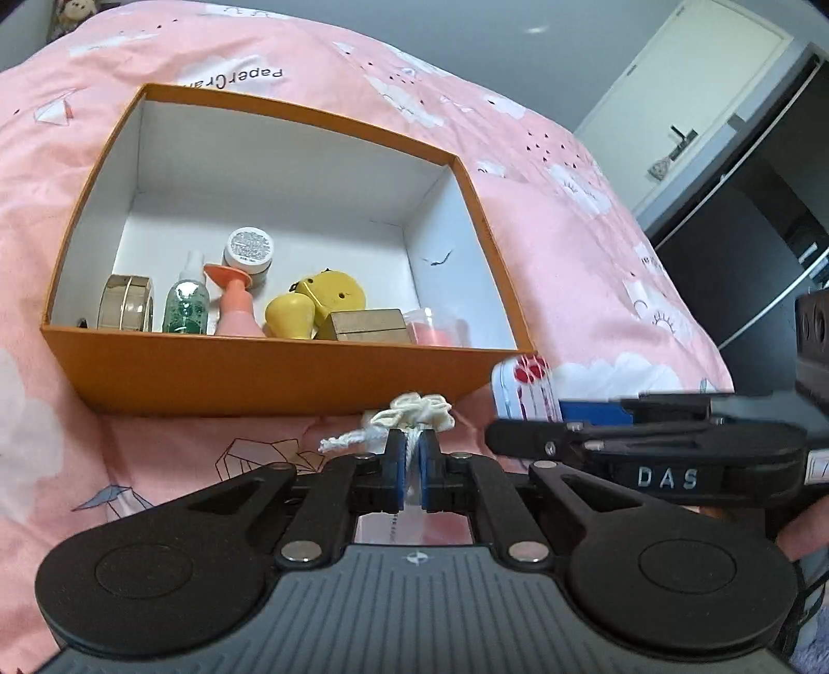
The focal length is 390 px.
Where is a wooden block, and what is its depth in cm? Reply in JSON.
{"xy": [369, 326], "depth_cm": 26.8}
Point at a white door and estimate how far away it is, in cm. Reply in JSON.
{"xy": [688, 103], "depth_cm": 150.8}
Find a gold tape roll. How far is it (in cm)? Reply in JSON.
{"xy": [128, 309], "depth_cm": 17.2}
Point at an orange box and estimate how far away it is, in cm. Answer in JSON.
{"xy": [269, 374], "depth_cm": 19.4}
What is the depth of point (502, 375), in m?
0.19
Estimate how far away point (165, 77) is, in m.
0.37
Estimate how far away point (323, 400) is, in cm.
24.8
